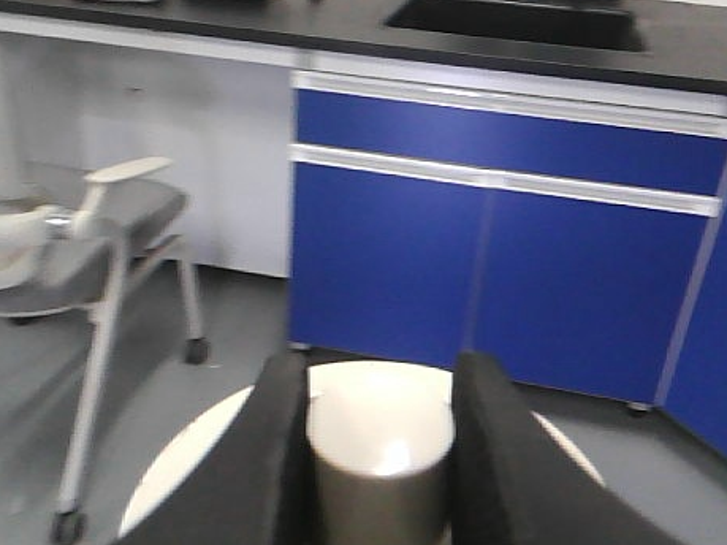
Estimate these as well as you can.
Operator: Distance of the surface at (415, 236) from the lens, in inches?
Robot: 61.3 inches.
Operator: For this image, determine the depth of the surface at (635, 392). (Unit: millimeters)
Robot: 1620 millimeters.
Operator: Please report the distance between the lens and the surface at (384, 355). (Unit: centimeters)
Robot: 171.2 centimeters.
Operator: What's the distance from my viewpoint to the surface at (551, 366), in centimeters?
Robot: 163.2 centimeters.
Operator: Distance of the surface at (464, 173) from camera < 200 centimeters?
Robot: Yep.
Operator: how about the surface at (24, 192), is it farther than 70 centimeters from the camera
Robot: Yep.
